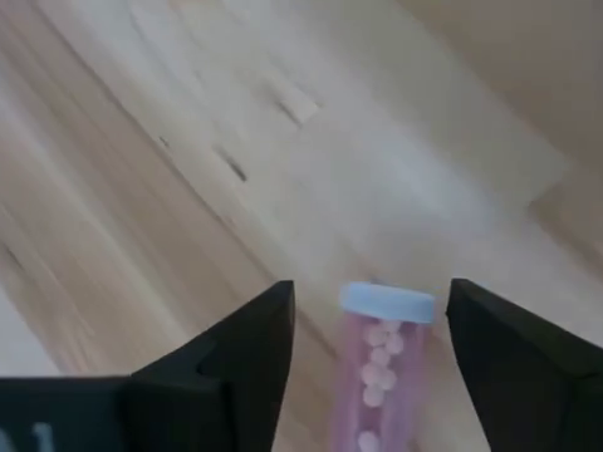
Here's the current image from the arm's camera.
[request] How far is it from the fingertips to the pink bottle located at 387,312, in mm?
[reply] 17 mm
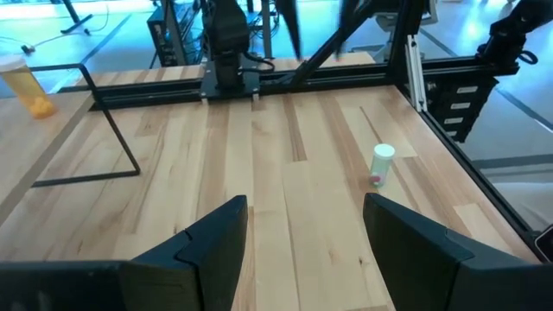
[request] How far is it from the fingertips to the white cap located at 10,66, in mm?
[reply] 336 mm
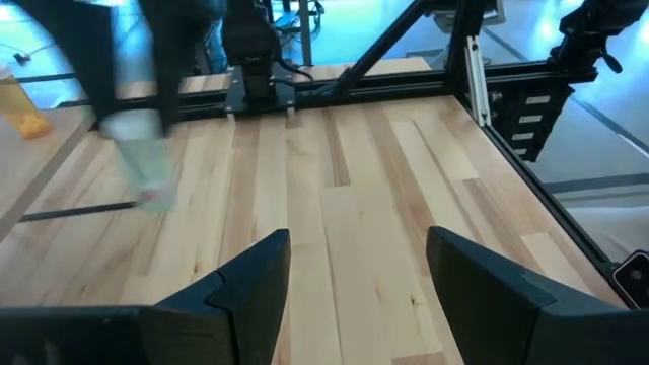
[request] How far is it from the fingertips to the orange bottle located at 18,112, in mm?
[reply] 343 mm
